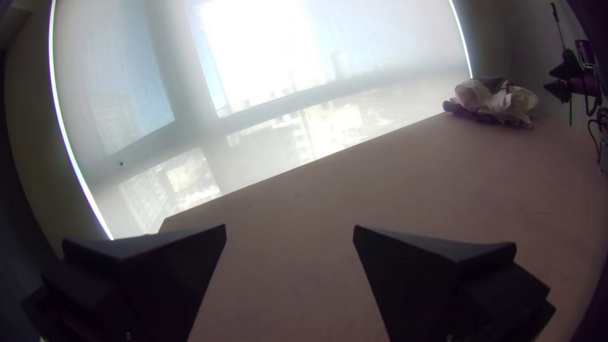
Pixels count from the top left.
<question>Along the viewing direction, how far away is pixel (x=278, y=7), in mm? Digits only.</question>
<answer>549</answer>
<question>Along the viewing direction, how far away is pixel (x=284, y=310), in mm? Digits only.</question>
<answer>188</answer>
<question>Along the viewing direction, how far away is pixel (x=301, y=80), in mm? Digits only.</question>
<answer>651</answer>
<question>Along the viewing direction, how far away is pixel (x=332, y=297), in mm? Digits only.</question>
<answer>186</answer>
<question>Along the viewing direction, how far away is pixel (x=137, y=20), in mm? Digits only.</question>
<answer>446</answer>
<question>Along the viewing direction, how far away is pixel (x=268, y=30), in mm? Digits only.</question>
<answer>571</answer>
